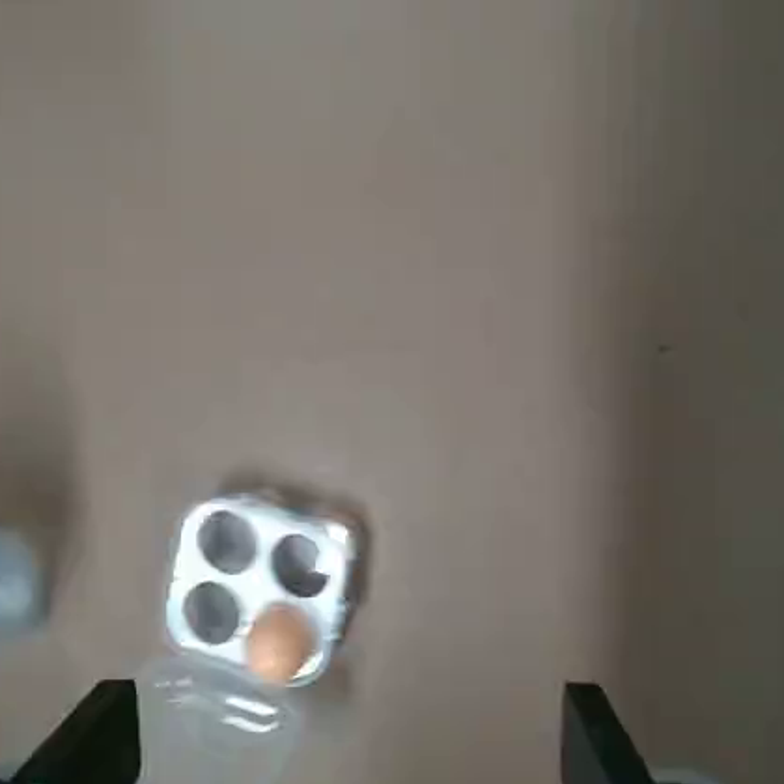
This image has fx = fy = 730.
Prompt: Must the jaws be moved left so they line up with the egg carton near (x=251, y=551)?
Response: yes

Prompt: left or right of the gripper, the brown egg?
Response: left

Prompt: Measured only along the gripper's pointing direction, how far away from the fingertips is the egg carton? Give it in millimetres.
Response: 285 millimeters

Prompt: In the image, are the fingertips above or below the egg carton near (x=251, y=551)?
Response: below

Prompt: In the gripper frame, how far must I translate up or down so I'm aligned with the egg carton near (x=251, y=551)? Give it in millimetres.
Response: down 43 millimeters

